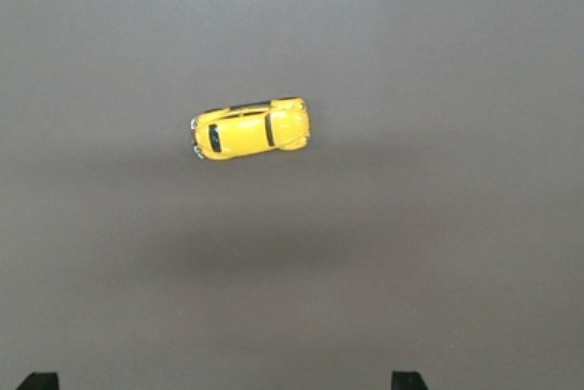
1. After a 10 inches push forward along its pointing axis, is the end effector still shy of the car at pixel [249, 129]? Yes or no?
Yes.
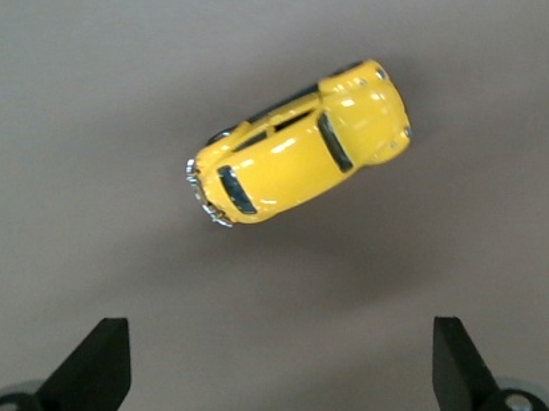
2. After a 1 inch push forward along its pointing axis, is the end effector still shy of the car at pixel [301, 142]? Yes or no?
Yes.
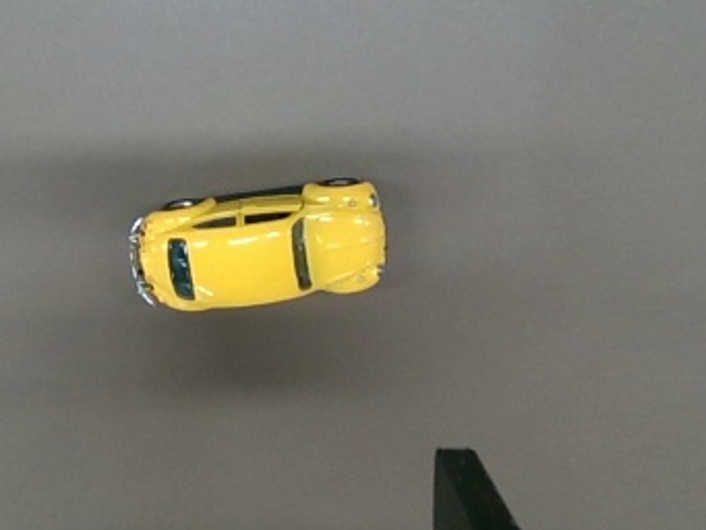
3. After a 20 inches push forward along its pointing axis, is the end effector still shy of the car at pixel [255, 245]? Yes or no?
No.
